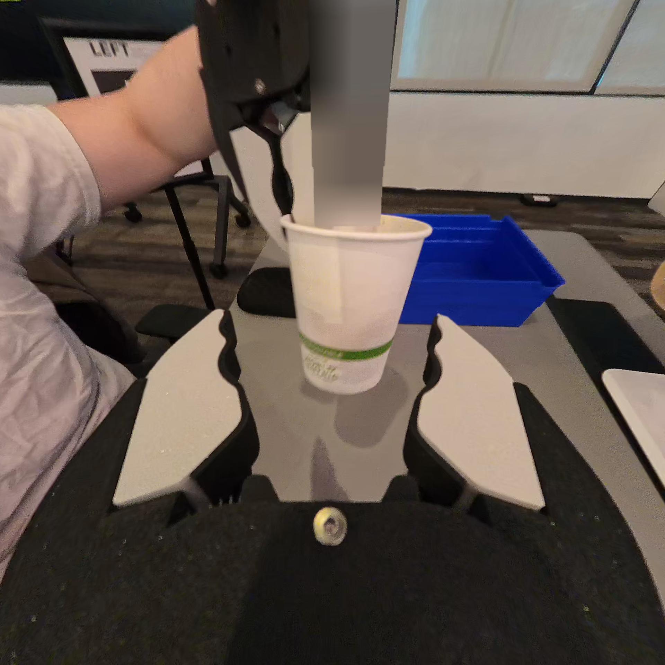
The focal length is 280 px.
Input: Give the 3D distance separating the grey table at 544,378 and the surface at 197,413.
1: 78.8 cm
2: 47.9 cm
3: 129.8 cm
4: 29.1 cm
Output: 2
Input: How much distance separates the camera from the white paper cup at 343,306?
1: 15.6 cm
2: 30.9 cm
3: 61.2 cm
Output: 1
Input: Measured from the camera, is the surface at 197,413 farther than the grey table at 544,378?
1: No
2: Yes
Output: 1
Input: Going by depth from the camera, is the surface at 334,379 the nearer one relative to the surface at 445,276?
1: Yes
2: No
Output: 1
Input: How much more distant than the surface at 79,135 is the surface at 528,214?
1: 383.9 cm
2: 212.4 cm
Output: 2
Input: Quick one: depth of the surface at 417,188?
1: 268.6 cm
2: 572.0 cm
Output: 1
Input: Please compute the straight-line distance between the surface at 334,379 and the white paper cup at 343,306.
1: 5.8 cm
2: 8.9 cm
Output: 1
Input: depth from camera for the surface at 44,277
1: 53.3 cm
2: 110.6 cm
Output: 1
